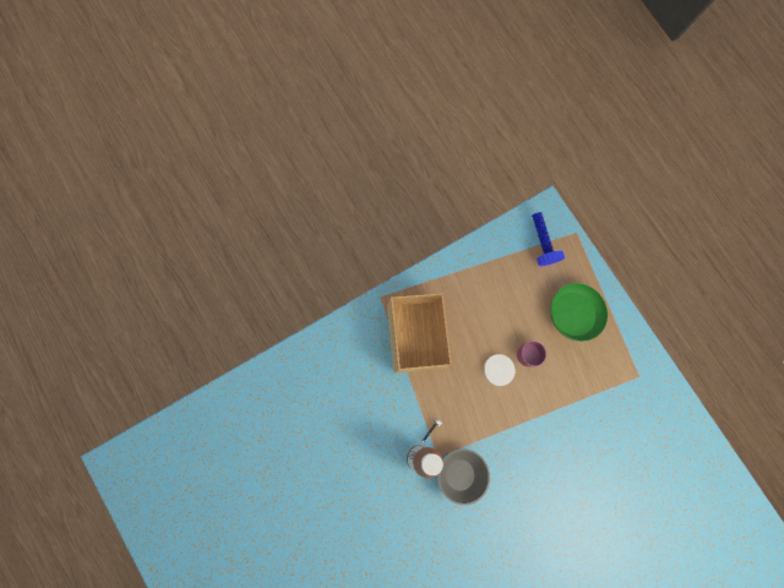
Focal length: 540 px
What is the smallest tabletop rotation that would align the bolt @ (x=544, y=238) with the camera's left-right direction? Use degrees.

Roughly 76°.

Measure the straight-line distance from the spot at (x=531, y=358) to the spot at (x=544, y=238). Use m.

Roughly 0.217 m.

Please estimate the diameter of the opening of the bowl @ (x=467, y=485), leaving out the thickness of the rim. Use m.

Roughly 0.080 m.

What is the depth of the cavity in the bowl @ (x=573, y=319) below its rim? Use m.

Roughly 0.021 m.

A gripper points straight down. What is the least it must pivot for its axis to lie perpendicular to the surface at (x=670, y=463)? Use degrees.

Roughly 0°.

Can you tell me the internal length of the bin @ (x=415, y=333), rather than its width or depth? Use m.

Roughly 0.114 m.

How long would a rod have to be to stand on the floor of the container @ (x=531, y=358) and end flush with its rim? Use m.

Roughly 0.024 m.

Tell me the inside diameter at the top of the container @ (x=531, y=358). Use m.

Roughly 0.041 m.

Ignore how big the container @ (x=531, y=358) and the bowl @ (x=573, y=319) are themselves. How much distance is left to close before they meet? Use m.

Roughly 0.043 m.

